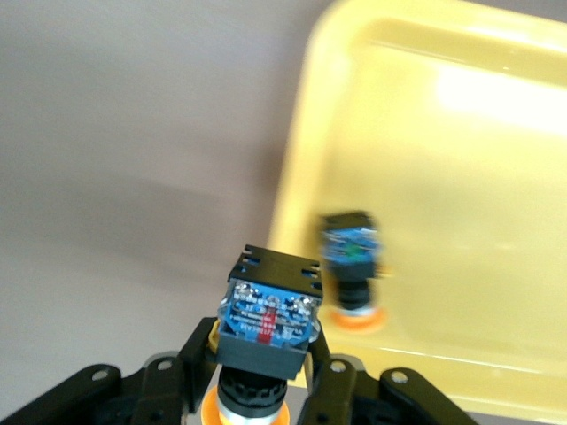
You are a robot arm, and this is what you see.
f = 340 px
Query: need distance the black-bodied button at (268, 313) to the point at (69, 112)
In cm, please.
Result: 18.2 cm
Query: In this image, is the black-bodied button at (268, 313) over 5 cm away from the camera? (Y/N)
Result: Y
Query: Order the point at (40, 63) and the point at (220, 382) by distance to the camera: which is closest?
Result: the point at (220, 382)
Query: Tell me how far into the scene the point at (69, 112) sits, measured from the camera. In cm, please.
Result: 21.0 cm
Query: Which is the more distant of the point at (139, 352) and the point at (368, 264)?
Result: the point at (139, 352)
